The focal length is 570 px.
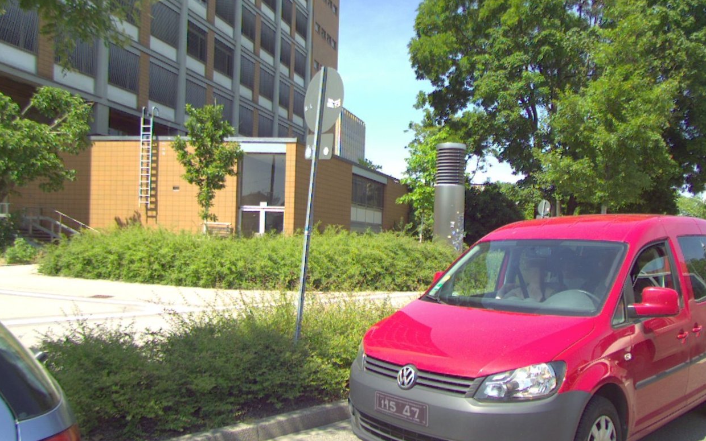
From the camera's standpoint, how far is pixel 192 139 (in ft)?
54.7

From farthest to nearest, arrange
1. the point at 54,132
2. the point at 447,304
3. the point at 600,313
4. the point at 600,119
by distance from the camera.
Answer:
the point at 54,132
the point at 600,119
the point at 447,304
the point at 600,313

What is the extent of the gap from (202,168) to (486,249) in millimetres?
12709

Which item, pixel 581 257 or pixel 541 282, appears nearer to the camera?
pixel 541 282

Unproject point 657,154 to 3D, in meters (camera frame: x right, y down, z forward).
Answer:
(13.91, -2.88, 26.82)

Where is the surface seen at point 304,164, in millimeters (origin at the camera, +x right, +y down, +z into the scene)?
(-2012, -2201, 23161)

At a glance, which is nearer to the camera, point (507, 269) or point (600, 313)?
point (600, 313)

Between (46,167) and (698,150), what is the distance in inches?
1251

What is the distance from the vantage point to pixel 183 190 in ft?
76.6

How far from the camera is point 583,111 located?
425 inches

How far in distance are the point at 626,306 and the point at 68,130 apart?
2047 centimetres

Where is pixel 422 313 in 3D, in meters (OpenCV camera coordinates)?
(0.51, 0.66, 4.13)

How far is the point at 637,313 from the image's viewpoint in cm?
381

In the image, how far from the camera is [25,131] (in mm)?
19739

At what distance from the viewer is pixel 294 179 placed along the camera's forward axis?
22.4 m

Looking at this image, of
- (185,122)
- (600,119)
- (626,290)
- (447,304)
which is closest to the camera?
(447,304)

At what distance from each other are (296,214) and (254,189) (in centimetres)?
309

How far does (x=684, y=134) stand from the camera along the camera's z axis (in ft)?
108

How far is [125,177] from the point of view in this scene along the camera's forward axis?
78.3ft

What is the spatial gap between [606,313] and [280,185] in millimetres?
24553

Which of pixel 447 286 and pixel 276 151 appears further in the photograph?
pixel 276 151

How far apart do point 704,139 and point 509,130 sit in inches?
387

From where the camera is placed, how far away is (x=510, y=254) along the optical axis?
560 centimetres
